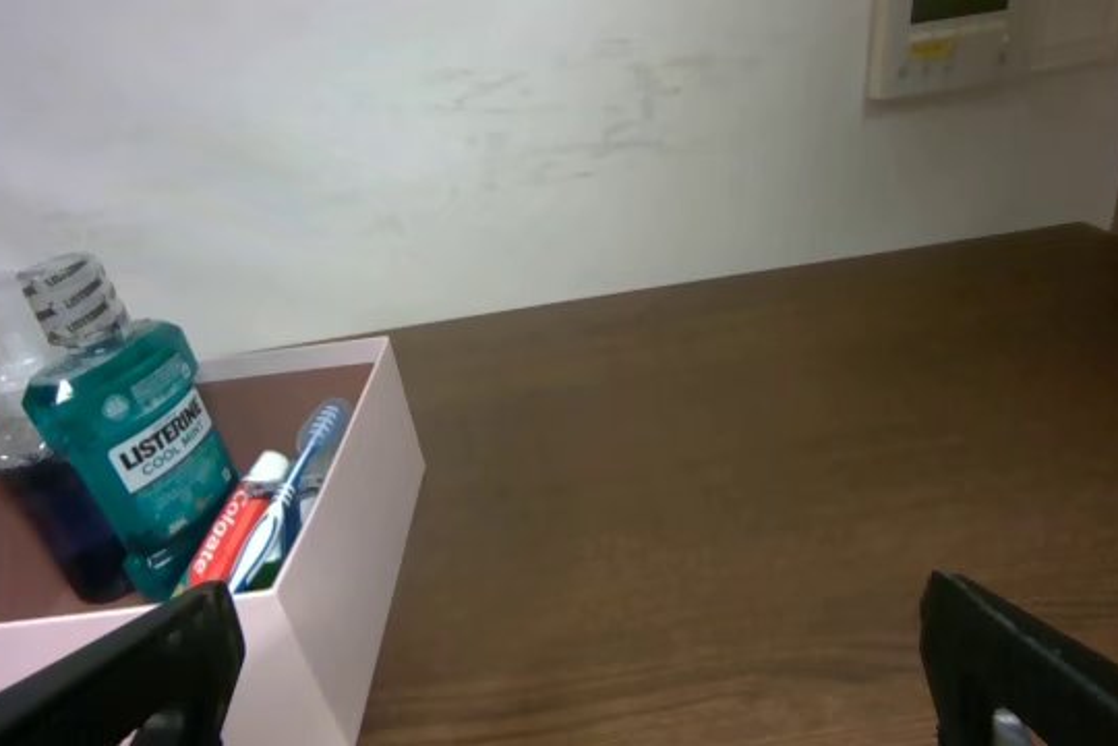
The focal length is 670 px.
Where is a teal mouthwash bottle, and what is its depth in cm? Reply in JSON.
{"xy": [114, 405], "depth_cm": 30.0}
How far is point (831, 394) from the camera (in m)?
0.445
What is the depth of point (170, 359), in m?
0.326
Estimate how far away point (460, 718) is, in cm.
27.3
